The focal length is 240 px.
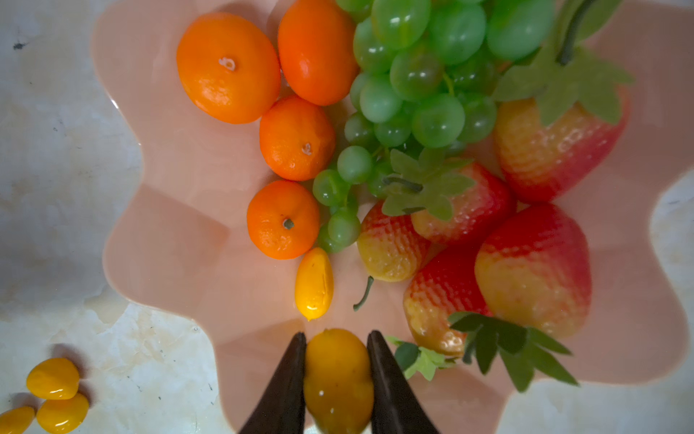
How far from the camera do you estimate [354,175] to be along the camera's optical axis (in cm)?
12.3

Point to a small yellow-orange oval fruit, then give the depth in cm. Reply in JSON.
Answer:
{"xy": [337, 379], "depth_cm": 7.5}

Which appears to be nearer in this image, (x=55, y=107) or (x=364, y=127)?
(x=364, y=127)

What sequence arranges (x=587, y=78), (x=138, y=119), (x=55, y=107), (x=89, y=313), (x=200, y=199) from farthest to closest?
(x=89, y=313), (x=55, y=107), (x=200, y=199), (x=138, y=119), (x=587, y=78)

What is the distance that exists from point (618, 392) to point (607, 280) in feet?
0.432

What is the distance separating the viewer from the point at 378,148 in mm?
127

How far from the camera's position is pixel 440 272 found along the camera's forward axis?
0.126 m

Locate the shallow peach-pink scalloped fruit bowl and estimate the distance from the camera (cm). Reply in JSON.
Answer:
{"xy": [168, 233], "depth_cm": 13.3}

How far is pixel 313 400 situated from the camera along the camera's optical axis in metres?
0.074

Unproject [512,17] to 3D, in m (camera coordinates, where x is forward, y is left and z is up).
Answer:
(0.076, -0.055, 0.056)

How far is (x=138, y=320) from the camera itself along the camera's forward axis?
0.202m

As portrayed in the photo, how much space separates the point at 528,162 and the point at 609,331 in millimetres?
75

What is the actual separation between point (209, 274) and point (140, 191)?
54 mm

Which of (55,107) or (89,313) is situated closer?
(55,107)

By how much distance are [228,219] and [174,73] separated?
7.7 cm

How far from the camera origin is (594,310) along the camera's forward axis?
102mm

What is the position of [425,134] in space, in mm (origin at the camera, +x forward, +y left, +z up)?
(95, -34, 28)

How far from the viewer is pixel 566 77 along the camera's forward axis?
0.080 m

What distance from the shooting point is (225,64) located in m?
0.103
